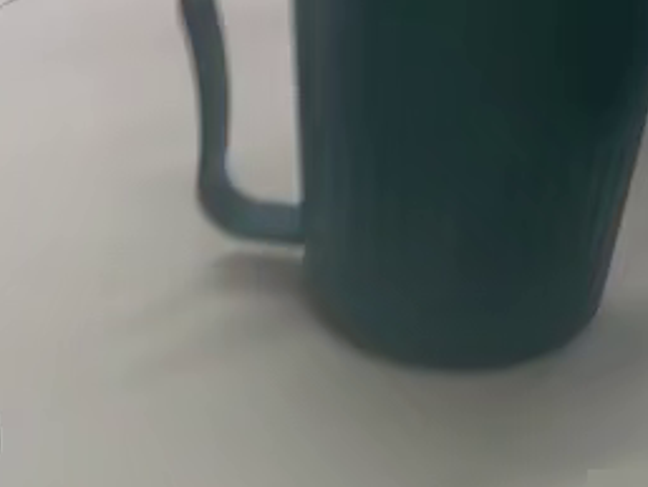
which is deeper the spot at pixel x=424, y=94 or the spot at pixel x=432, y=369 -> My answer is the spot at pixel x=432, y=369.
Give an estimate of the distance between the spot at pixel x=510, y=379 and the spot at pixel x=611, y=225. Answer in cm. Roughly is fine. -> Estimated: 4 centimetres.
Looking at this photo, what's the depth of the spot at pixel x=485, y=346? Answer in cm. Roughly is fine. -> Approximately 23 centimetres.
Is the gap between the camera and the spot at pixel x=596, y=142 smaller than 14 centimetres? Answer yes or no. -> no
In this photo, does the spot at pixel x=611, y=225 lie less than 9.5 centimetres from the point the shot was taken from? Answer yes or no. -> no
In this picture, how far from the camera is the spot at pixel x=510, y=379? Answer in cm. Roughly is fine. -> About 23 centimetres from the camera.
From where this photo was taken, how far away is the spot at pixel x=525, y=362? Answer in cm. Roughly is fine. -> The camera is 23 centimetres from the spot at pixel x=525, y=362.
